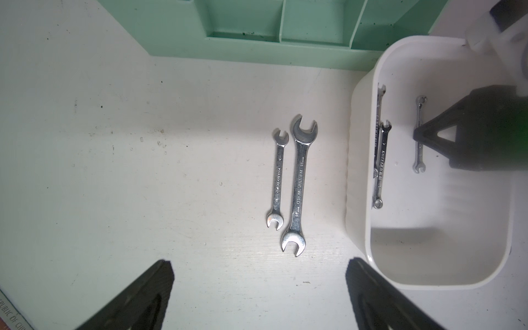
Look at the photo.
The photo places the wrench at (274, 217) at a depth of 0.246 m.
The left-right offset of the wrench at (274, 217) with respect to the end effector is 0.016 m right.
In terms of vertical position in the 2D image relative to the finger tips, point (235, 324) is further down.
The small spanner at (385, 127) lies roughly 0.250 m from the fingertips.
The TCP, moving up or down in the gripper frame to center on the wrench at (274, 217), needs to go 0.083 m down.
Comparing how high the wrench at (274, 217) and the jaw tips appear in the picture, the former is higher.
